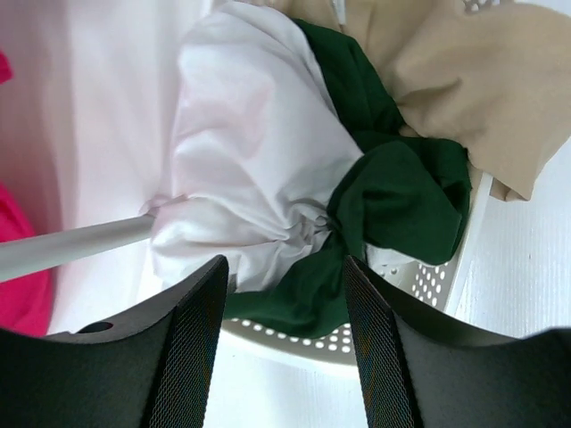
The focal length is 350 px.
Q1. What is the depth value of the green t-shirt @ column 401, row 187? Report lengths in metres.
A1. about 0.226 m

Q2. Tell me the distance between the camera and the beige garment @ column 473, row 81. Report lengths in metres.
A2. about 0.216 m

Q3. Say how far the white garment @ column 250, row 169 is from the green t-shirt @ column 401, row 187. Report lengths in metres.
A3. about 0.099 m

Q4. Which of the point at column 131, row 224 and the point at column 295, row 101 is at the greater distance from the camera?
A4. the point at column 131, row 224

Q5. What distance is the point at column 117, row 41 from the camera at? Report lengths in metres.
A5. about 0.396 m

